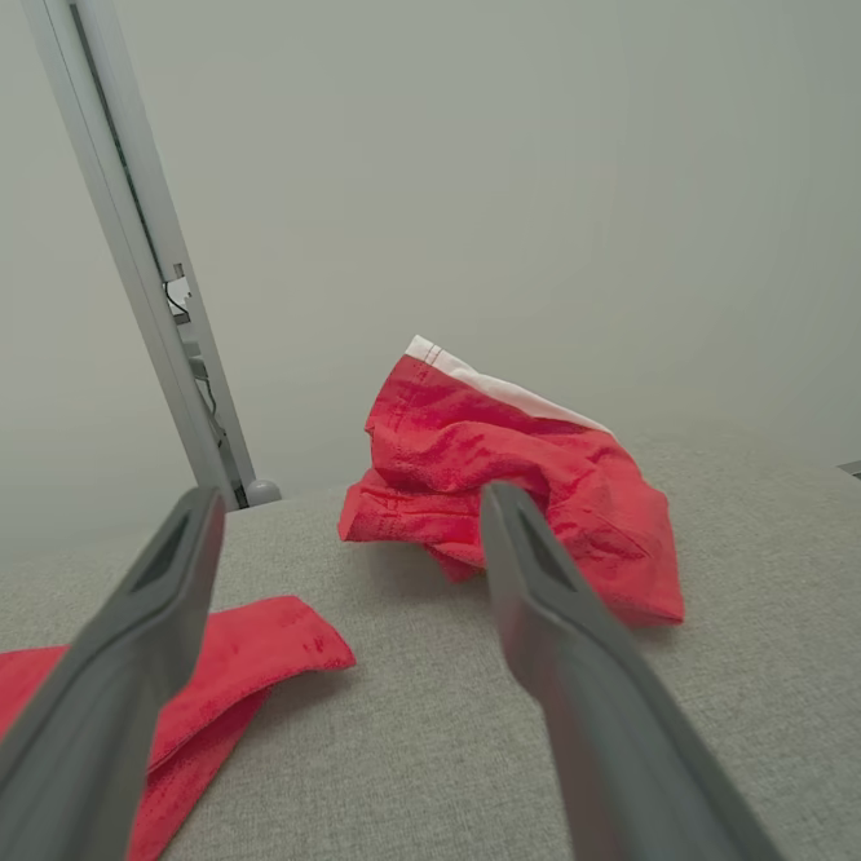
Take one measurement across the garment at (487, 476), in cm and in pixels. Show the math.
Physical span ≈ 13.9 cm
Opposite edges: (368, 433), (674, 543)
Apparent span = sqrt((674 - 368)^2 + (543 - 433)^2) = 325 px
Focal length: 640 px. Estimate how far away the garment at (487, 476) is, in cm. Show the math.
Depth = focal length * physical span / apparent span = 640 * 13.9 / 325 = 27.4 cm
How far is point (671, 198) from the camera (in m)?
0.66
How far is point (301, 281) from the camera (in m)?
0.67
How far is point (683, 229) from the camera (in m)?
0.68
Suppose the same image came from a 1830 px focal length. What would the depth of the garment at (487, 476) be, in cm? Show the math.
Depth = focal length * physical span / apparent span = 1830 * 13.9 / 325 = 78.3 cm
